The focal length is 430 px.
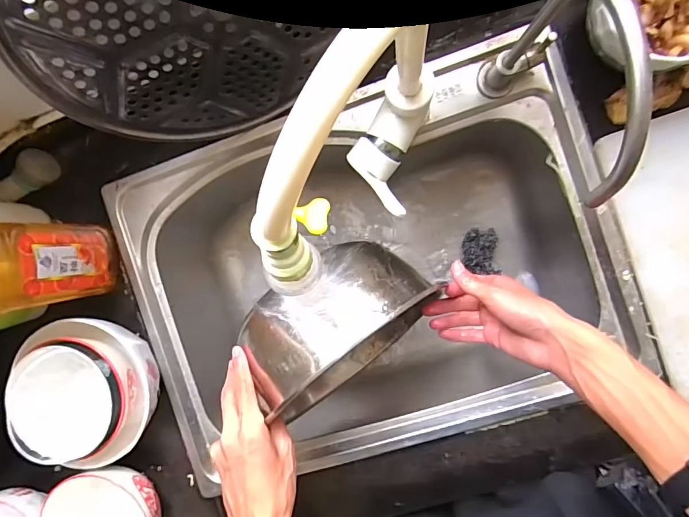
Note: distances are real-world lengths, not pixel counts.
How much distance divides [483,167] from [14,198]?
26.04 inches

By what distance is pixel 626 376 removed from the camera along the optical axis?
35.6cm

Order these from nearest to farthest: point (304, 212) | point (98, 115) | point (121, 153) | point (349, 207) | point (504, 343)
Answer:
point (304, 212), point (98, 115), point (504, 343), point (121, 153), point (349, 207)

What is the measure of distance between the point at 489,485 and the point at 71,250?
0.564 m

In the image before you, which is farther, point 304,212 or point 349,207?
point 349,207

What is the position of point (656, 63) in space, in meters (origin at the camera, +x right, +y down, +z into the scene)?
(0.292, -0.183, 0.407)

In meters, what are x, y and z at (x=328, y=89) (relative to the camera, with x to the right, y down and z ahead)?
(-0.008, -0.080, 0.204)

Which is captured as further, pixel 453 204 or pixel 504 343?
pixel 453 204

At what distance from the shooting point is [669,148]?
1.599ft

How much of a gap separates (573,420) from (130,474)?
1.758 feet

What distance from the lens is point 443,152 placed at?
2.268 ft

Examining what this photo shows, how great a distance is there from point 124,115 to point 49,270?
18.3cm

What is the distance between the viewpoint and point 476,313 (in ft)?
1.586

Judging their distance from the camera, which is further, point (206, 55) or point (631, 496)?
point (206, 55)

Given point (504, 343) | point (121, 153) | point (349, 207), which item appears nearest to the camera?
point (504, 343)

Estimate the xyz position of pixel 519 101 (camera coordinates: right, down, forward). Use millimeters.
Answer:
(206, -186, 512)

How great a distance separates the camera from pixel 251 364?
42.8cm

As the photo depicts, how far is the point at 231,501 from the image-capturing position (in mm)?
385

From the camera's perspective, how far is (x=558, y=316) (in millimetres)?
396

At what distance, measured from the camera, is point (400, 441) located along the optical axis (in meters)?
0.526

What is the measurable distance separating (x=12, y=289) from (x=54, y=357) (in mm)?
128

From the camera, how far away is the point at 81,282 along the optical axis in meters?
0.505

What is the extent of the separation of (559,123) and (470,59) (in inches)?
4.96
